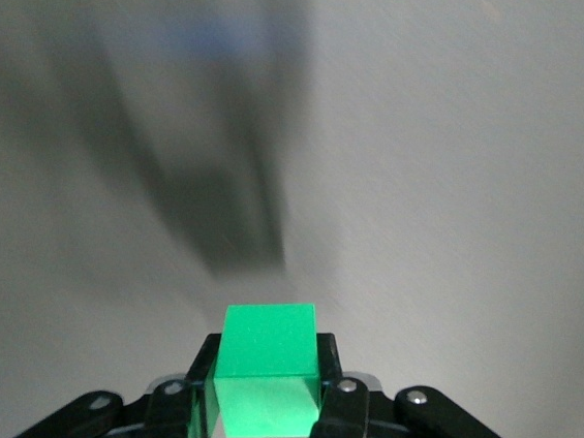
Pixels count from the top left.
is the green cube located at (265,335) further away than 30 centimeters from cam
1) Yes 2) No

2) No

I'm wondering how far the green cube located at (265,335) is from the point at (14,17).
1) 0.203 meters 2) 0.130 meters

2) 0.130 meters

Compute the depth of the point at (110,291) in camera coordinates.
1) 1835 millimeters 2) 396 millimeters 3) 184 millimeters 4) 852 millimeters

3) 184 millimeters

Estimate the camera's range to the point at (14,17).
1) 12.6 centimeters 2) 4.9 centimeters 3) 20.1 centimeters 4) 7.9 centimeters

1) 12.6 centimeters

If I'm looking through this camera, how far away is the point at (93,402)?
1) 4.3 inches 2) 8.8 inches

1) 4.3 inches

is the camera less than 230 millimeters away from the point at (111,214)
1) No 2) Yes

2) Yes

